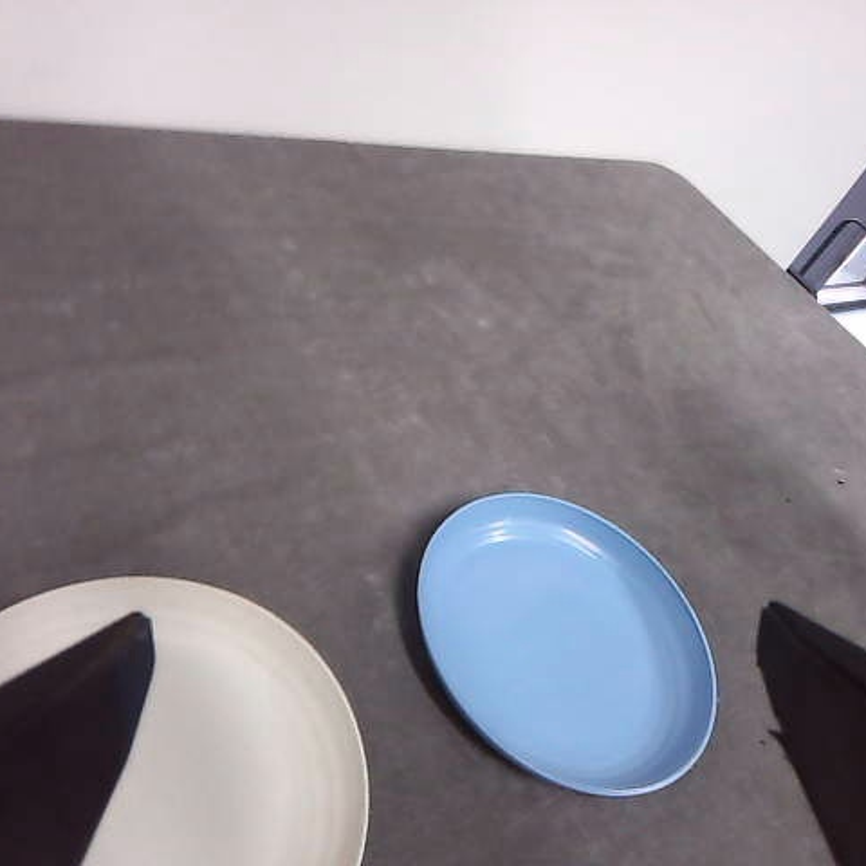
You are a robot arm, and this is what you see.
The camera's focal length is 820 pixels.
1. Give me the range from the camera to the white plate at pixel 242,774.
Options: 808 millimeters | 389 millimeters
389 millimeters
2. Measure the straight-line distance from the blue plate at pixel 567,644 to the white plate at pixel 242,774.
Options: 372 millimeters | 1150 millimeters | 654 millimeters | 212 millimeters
212 millimeters
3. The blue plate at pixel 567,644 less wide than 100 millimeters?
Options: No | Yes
No
